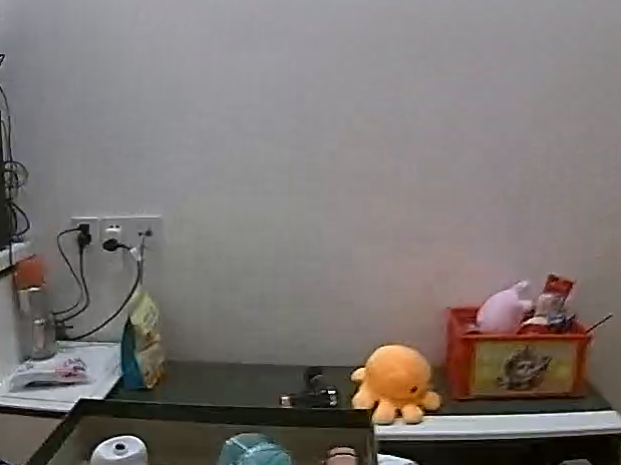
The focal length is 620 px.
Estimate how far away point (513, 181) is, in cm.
146.1
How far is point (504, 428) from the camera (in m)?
1.23
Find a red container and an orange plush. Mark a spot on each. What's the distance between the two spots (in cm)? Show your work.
Red container: pixel (488, 365), depth ≈ 135.9 cm
Orange plush: pixel (392, 379), depth ≈ 130.4 cm
Gap in the image plane ≈ 23.7 cm
Depth gap = 135.9 - 130.4 = 5.5 cm
Total distance = √(gap in the image plane² + depth gap²) = √(23.7² + 5.5²) = 24.3 cm
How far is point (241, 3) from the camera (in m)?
1.41
